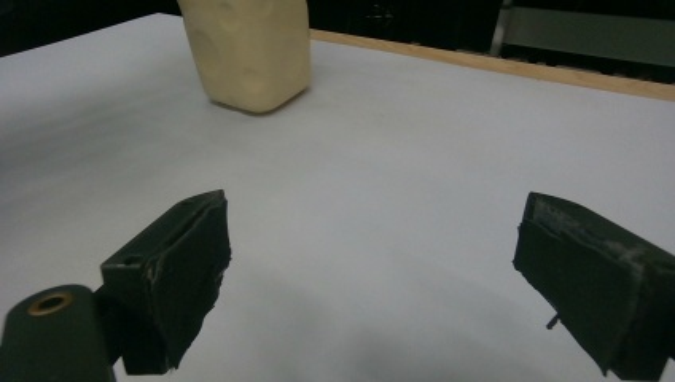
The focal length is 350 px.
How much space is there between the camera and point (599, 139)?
25.6 centimetres

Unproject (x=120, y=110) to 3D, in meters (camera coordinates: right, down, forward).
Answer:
(-0.202, -0.075, 0.321)

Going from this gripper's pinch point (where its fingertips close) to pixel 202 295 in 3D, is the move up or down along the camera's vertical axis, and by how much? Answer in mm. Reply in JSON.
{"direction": "down", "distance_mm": 17}

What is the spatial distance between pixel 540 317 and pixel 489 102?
0.683 feet

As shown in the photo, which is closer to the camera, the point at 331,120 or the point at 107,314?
the point at 107,314

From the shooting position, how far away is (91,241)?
0.652ft

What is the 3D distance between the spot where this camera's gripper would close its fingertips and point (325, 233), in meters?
0.088

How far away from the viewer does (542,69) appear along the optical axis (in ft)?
1.333

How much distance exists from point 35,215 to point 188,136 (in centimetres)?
11.3

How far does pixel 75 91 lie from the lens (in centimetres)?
35.7

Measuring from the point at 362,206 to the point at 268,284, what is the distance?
74 mm

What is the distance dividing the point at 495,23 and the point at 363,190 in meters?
1.562

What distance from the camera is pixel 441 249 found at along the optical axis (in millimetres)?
186

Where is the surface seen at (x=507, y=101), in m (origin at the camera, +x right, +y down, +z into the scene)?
(0.152, -0.080, 0.309)

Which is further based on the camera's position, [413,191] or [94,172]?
[94,172]

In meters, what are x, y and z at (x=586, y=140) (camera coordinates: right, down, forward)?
(0.186, -0.037, 0.256)

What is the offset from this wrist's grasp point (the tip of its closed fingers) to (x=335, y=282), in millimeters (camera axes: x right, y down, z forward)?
(-10, 39, 60)

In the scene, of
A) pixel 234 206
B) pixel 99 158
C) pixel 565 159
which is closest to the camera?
pixel 234 206

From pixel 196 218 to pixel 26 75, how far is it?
47.4 centimetres

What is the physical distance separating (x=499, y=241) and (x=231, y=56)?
227mm

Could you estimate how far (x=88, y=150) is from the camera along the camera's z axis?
10.69 inches

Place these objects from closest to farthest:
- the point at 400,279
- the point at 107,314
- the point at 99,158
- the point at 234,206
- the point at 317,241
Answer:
the point at 107,314
the point at 400,279
the point at 317,241
the point at 234,206
the point at 99,158

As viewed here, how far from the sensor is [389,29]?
1826 mm

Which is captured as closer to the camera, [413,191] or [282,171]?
[413,191]

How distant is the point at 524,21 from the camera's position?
142.2 centimetres

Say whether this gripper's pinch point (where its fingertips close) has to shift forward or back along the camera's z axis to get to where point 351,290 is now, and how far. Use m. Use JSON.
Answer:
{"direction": "forward", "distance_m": 0.056}

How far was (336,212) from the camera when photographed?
20.9 centimetres
